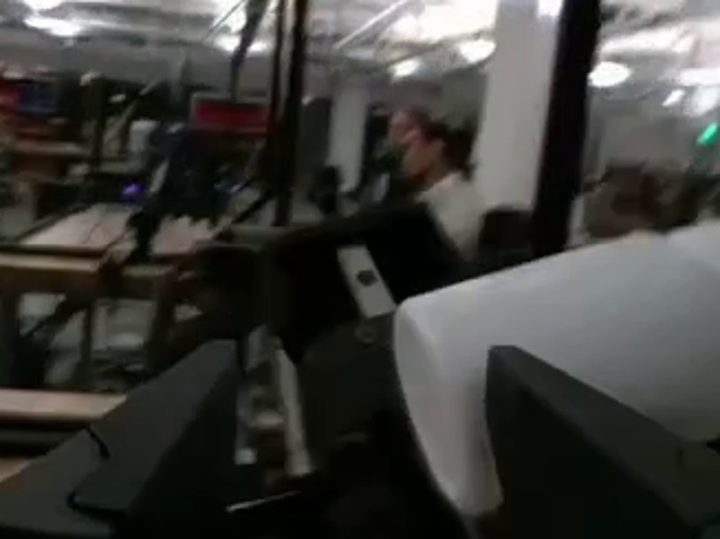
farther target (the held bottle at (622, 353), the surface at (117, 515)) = held bottle at (622, 353)
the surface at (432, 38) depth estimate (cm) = 544
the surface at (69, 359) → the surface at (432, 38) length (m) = 3.79
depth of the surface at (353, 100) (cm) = 552
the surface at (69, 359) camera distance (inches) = 111
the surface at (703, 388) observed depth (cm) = 13
